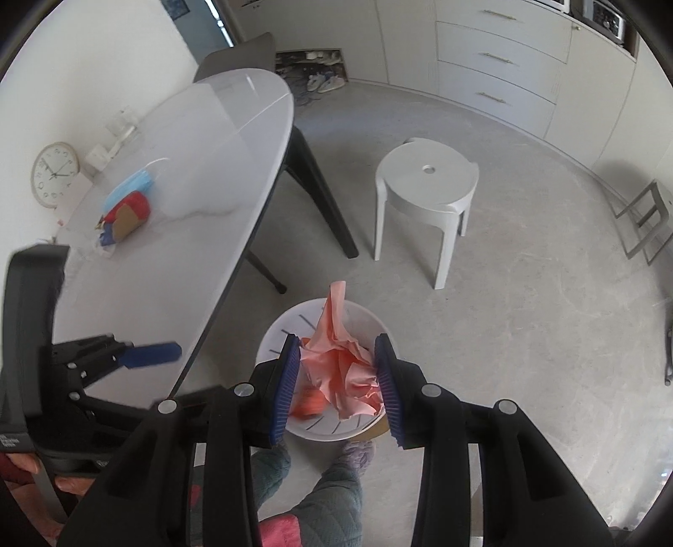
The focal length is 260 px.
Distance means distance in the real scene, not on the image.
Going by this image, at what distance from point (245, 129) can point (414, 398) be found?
454 mm

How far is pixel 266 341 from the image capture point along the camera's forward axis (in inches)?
17.88

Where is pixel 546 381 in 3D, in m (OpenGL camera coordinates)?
(0.816, -0.403, -0.696)

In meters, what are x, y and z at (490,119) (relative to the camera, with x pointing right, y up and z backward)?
(1.038, 1.060, -1.274)

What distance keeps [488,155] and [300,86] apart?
5.616 ft

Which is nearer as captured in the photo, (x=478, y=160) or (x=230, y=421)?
(x=230, y=421)

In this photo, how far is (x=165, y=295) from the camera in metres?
0.267

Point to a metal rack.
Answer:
(643, 219)

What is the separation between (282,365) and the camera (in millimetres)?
89

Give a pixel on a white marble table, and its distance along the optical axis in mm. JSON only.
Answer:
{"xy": [189, 181], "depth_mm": 350}

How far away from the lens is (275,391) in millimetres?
75

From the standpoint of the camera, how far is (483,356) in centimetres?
81.0

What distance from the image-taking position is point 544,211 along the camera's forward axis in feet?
3.160

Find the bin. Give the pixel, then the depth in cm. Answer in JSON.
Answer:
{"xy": [275, 336], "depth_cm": 47.1}

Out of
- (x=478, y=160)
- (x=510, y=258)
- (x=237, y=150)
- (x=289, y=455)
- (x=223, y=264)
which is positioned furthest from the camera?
(x=478, y=160)

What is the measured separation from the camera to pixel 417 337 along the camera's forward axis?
35.25 inches

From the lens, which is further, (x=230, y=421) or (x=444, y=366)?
(x=444, y=366)

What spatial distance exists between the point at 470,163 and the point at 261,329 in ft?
3.184

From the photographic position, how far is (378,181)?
676 mm

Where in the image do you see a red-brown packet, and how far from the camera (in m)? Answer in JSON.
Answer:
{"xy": [126, 210], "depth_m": 0.303}

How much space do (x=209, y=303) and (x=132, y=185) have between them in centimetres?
32.0

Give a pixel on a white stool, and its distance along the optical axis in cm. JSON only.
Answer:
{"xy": [427, 176], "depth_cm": 64.1}
